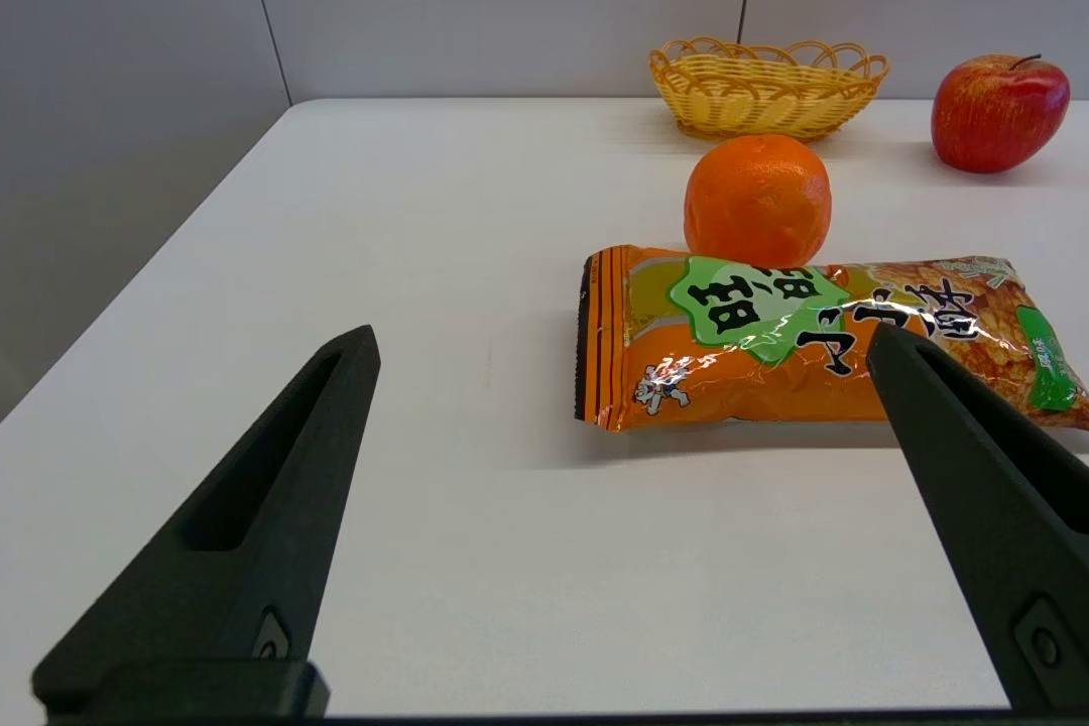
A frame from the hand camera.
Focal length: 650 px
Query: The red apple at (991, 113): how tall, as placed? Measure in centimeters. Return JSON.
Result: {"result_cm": 6.9}
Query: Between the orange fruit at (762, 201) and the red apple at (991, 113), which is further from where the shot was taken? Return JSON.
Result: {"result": "red apple"}
